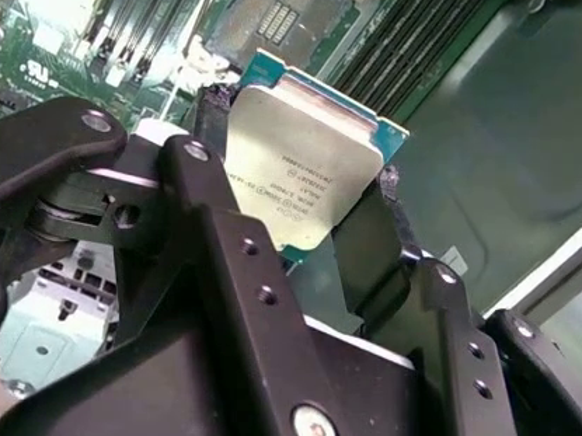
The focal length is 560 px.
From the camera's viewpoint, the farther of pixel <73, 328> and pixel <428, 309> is pixel <73, 328>.
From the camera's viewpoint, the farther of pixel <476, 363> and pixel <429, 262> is pixel <429, 262>.
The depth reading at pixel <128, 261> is 0.108 m.
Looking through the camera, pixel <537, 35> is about 0.255 m away.
